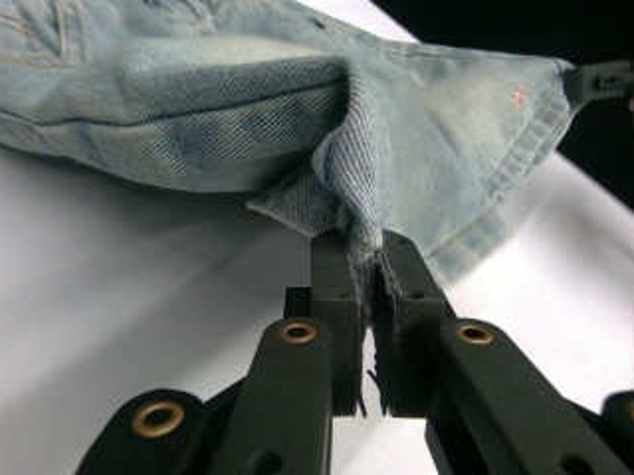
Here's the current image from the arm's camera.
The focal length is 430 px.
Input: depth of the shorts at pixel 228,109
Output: 11.5 cm
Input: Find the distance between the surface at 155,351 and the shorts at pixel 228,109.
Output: 10.5 cm
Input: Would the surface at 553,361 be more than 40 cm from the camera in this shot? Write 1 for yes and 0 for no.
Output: 0
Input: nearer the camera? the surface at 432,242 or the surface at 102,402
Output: The surface at 102,402
